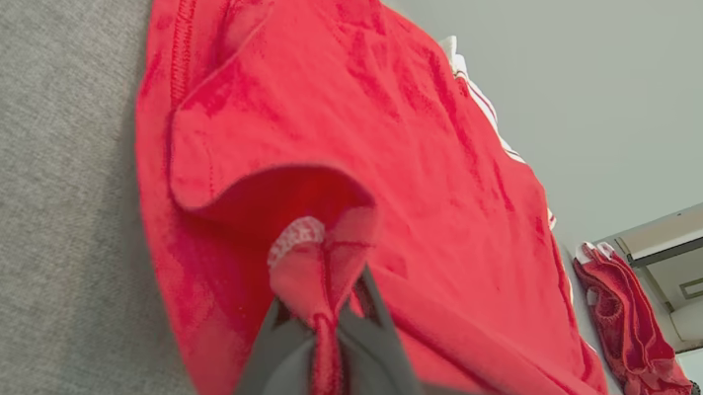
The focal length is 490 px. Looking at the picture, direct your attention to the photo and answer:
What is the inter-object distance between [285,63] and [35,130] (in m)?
0.123

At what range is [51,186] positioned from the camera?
124 mm

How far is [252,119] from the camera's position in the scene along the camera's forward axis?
19.1cm

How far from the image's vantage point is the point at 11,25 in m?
0.129

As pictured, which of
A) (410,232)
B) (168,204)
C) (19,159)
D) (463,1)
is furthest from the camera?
(463,1)

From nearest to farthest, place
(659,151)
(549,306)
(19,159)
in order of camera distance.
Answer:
(19,159), (549,306), (659,151)

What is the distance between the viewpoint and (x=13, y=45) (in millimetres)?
127

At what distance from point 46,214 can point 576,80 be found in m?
0.967

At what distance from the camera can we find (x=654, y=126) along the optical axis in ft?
3.267

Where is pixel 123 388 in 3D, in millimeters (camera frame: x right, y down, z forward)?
(-62, 53, 124)

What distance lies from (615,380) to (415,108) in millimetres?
394

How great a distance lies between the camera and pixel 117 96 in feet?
0.486

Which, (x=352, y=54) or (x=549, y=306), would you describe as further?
(x=549, y=306)

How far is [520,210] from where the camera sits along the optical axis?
42.5cm

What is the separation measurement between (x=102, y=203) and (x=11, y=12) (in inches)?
2.36

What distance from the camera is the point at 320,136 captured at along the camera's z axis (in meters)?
0.224

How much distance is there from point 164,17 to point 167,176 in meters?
0.064

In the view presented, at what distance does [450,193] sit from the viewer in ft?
1.045

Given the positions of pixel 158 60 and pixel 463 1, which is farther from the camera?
pixel 463 1

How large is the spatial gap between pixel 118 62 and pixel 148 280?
0.237ft

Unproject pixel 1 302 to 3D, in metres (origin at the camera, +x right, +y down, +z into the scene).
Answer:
(-0.085, 0.025, 0.108)

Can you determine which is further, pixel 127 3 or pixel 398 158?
pixel 398 158

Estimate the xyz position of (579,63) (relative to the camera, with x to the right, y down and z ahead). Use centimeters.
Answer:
(40.6, -23.8, 89.6)
